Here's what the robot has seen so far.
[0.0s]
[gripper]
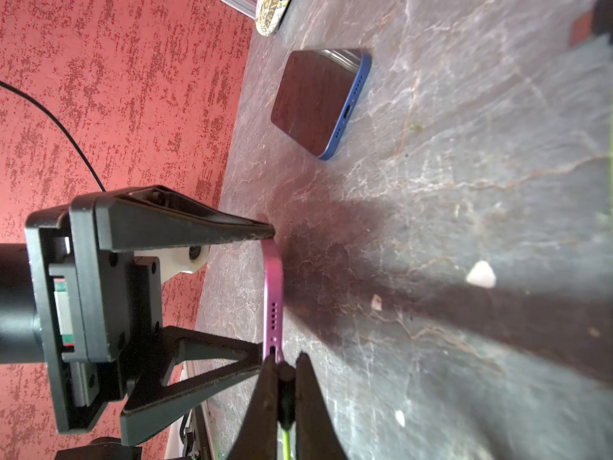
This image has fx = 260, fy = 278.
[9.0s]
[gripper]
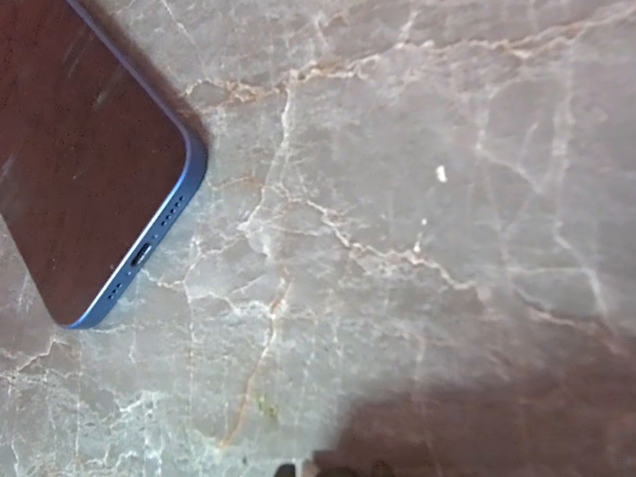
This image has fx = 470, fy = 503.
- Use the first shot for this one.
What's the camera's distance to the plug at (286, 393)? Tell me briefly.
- Depth: 3.2 inches.
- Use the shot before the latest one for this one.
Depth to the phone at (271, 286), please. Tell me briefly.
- Depth: 4.0 inches.
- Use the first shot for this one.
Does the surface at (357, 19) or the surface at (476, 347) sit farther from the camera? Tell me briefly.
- The surface at (357, 19) is the more distant one.
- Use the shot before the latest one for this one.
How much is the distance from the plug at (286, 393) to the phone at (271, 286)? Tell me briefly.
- It comes to 1.4 inches.
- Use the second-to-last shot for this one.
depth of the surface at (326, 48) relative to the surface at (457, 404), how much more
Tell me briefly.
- 5.3 inches more distance.
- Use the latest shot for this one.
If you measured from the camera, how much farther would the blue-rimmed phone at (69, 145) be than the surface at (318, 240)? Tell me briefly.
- That's about 1.6 inches.
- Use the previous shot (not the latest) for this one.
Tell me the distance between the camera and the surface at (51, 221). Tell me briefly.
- 3.7 inches.
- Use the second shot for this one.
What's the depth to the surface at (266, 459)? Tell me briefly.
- 4.5 inches from the camera.
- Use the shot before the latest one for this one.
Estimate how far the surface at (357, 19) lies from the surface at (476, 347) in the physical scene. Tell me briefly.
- Roughly 8.2 inches in a straight line.
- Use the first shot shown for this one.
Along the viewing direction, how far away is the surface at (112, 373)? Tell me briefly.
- Estimated at 5.1 inches.
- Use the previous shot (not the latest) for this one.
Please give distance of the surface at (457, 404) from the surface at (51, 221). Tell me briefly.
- About 6.5 inches.
